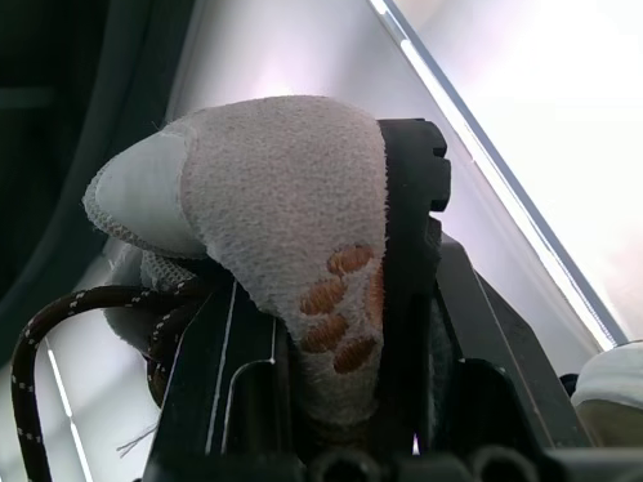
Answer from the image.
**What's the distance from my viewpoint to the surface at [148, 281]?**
0.095m.

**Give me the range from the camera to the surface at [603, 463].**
0.052m.

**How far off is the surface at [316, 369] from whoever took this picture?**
0.067m.

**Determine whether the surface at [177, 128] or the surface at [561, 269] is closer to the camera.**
The surface at [177, 128].

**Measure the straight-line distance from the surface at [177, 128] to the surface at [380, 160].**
0.032m.

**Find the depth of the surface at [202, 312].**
0.069m.

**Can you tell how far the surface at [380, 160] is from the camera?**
0.067m.

